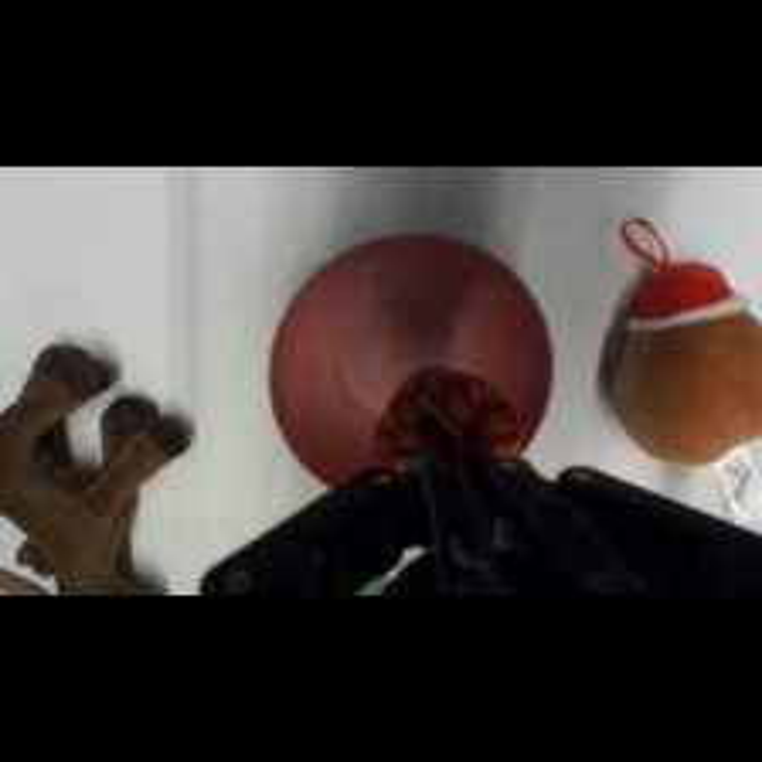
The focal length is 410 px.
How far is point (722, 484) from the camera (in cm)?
26.5
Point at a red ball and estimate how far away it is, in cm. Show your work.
Pixel: (450, 420)
Endpoints: (382, 418), (515, 418)
Size in the image = 515 - 382 = 133 px
Actual size ≈ 5.2 cm
Depth = focal length × actual size / size in the image = 410 × 5.2 / 133 = 16.0 cm
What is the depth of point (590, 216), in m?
0.288
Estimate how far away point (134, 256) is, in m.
0.288
